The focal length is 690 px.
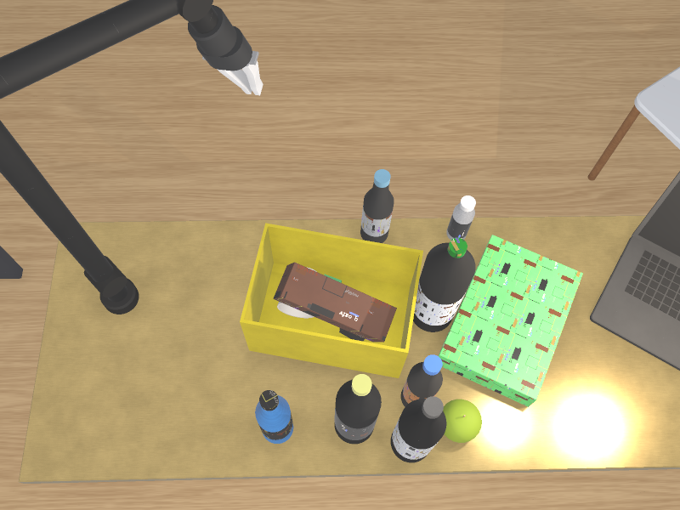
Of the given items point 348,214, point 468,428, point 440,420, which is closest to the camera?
point 440,420

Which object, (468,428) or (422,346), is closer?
(468,428)

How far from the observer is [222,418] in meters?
1.314

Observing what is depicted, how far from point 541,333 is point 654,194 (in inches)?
58.13

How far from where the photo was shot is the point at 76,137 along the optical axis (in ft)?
8.520

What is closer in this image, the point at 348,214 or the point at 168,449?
the point at 168,449

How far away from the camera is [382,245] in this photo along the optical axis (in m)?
1.287

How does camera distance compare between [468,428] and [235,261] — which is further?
[235,261]

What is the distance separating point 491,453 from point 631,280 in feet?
1.556

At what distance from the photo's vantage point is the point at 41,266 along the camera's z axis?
93.40 inches

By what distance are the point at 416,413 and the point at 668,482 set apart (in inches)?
55.88

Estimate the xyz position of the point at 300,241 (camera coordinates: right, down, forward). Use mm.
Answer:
(-76, -25, 1333)

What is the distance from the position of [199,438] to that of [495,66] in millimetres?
2046

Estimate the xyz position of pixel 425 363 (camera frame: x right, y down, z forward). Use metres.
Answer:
(0.139, 0.177, 1.130)

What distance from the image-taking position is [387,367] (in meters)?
1.303

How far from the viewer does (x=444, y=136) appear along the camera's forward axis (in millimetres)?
2632

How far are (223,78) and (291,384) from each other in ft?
5.625

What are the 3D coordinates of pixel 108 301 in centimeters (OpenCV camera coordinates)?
(-45.9, 9.2, 137.2)

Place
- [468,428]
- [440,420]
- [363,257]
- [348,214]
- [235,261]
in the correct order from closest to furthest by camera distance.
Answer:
[440,420] → [468,428] → [363,257] → [235,261] → [348,214]

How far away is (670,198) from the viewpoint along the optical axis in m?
1.391

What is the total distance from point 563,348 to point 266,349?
0.591 meters

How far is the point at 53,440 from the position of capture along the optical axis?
4.235 feet

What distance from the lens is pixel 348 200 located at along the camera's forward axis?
98.68 inches
